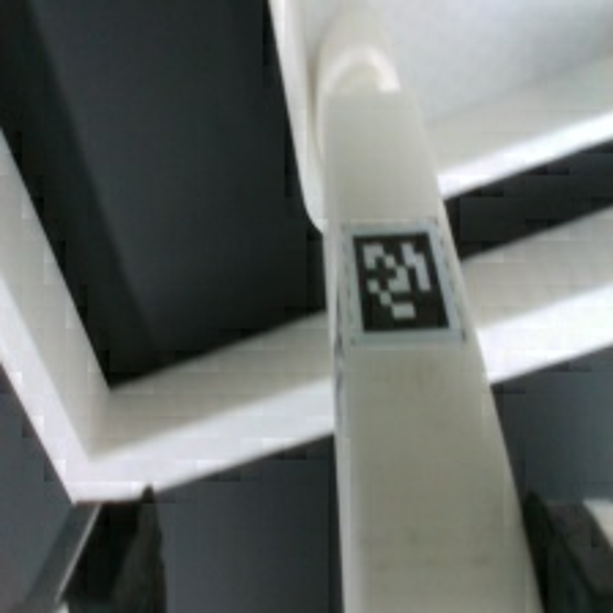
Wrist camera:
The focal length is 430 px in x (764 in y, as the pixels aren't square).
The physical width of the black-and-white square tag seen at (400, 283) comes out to 2.4 centimetres.
